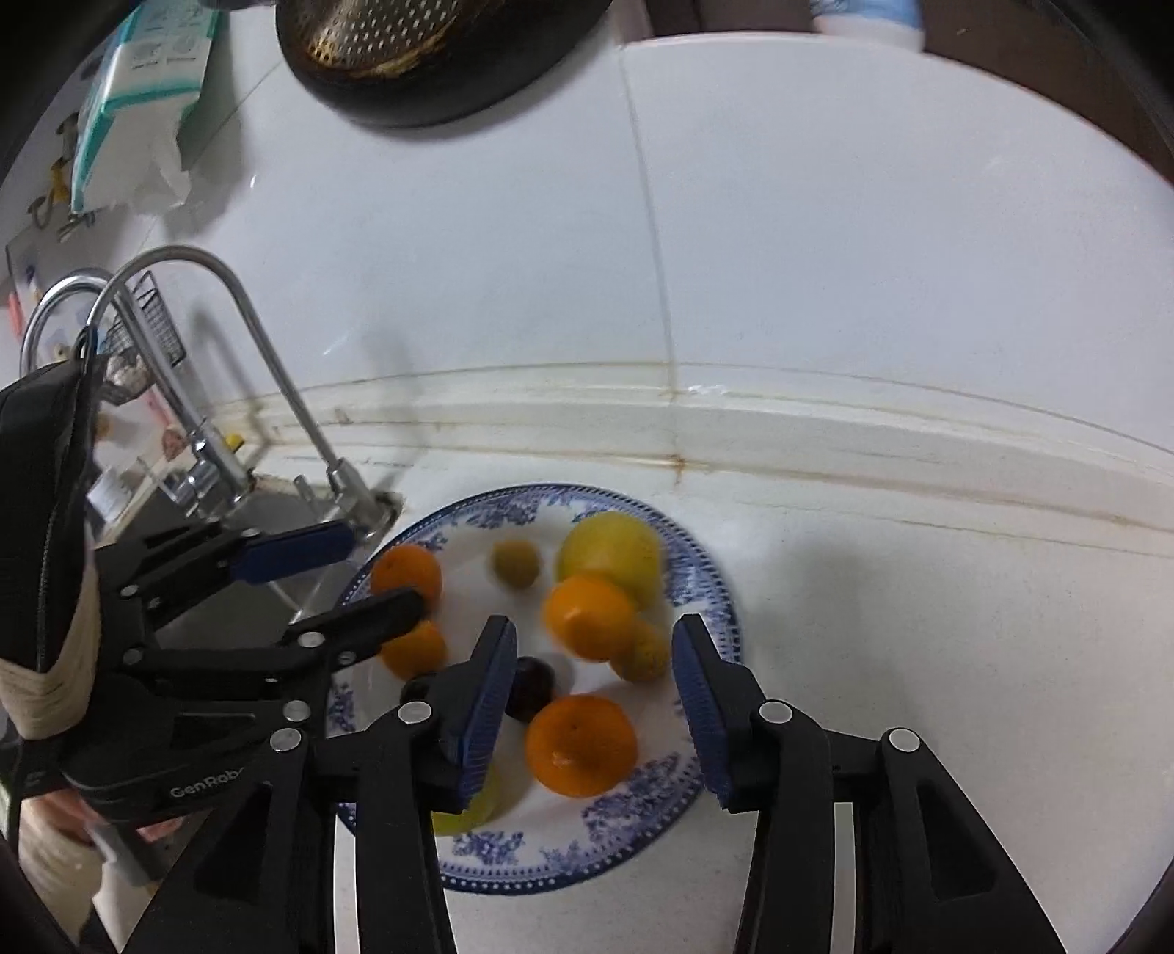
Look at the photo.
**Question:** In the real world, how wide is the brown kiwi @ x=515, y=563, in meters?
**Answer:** 0.027 meters

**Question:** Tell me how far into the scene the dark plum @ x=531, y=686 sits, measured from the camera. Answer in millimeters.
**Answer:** 169 millimeters

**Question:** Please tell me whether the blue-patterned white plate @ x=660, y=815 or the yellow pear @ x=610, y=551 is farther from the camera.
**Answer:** the yellow pear

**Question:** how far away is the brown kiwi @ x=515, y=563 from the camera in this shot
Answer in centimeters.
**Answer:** 22.2 centimeters

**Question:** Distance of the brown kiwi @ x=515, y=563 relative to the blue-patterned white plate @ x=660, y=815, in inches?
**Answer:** 5.4 inches

